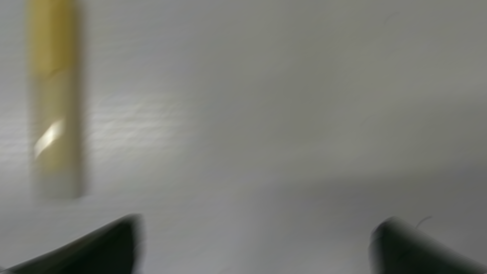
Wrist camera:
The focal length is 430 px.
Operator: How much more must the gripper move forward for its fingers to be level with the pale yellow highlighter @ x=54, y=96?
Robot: 106 millimetres
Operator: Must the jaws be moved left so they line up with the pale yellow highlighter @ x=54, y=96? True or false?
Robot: true
